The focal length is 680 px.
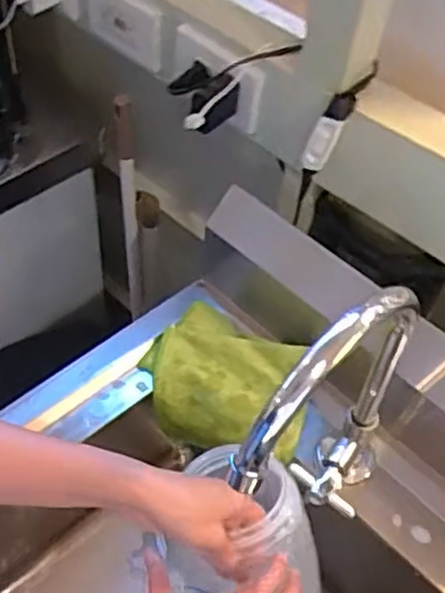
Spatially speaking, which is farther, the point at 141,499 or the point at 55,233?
the point at 55,233

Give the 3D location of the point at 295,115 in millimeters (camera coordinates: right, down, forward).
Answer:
(75, -189, 764)

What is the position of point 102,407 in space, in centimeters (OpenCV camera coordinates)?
(-12.4, 11.4, 69.0)

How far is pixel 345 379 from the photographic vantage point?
27.33 inches

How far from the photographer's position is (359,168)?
73.9 centimetres

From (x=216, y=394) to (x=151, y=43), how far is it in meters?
0.425

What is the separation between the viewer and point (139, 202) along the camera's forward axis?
3.143 feet

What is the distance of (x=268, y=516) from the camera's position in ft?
1.701

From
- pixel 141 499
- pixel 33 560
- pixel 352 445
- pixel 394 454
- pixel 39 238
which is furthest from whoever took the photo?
pixel 39 238

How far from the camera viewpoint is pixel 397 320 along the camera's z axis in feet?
1.466

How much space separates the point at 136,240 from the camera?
100.2 cm

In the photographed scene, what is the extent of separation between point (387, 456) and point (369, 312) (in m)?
0.312

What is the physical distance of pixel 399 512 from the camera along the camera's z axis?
0.639 m

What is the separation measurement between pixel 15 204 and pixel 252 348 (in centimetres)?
40.3

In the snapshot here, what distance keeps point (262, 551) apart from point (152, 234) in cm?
57.7

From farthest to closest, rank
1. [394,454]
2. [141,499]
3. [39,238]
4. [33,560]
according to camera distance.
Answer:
[39,238]
[33,560]
[394,454]
[141,499]

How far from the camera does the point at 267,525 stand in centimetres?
51.8

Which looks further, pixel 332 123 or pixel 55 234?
pixel 55 234

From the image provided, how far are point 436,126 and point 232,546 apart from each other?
417 millimetres

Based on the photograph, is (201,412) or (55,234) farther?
(55,234)

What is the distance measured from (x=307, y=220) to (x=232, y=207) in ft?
0.268

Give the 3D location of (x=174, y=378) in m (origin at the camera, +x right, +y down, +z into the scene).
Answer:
(-0.050, 0.085, 0.700)

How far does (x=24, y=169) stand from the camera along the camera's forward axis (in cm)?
90.3
